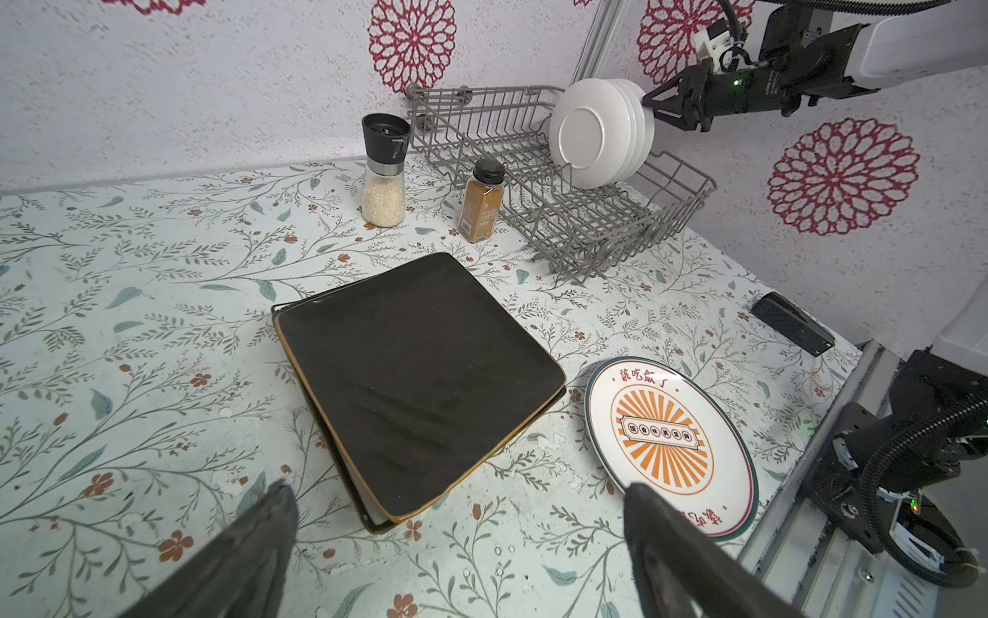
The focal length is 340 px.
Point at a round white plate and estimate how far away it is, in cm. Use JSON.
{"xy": [592, 119], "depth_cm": 62.4}
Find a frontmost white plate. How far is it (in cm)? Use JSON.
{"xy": [667, 441], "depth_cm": 36.7}
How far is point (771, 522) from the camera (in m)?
0.341
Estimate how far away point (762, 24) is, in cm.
59.4
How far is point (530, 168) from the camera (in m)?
0.725
